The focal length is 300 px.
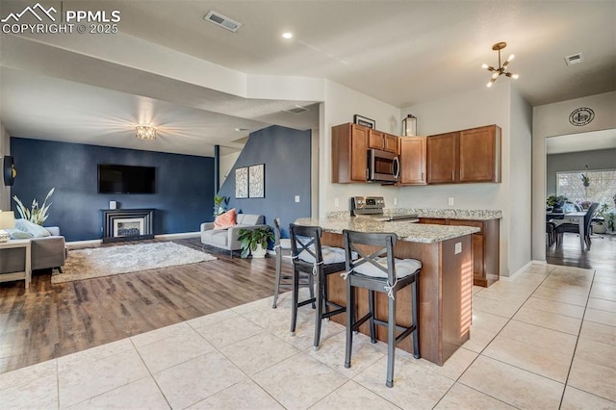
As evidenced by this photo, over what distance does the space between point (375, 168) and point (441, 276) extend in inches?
89.8

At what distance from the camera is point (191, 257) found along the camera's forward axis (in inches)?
230

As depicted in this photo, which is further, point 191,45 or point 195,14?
point 191,45

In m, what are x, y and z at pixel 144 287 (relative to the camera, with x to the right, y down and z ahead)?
(-2.20, 1.11, 3.98)

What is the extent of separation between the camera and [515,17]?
8.57 feet

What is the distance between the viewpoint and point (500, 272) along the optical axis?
4.22m

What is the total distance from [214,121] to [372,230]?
181 inches

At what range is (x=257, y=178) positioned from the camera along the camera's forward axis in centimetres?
672

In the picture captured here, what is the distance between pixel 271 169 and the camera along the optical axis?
250 inches

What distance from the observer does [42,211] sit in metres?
6.11

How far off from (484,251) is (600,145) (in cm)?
746

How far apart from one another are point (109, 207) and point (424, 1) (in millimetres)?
9049

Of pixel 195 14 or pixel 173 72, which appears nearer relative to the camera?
pixel 195 14

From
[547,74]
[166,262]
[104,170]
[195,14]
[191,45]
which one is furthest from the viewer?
[104,170]

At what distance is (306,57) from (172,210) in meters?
7.72

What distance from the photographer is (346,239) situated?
2047mm

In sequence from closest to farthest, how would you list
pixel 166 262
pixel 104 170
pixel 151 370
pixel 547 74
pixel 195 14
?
pixel 151 370 < pixel 195 14 < pixel 547 74 < pixel 166 262 < pixel 104 170

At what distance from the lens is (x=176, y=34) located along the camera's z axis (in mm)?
2807

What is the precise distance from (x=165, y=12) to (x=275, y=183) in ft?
13.0

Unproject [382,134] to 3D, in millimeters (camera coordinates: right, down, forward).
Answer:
(1109, -1052, 4387)

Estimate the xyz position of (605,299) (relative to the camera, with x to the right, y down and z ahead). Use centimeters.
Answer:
(338, 107, 335)

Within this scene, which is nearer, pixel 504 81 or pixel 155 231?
pixel 504 81

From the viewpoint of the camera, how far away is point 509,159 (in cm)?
414
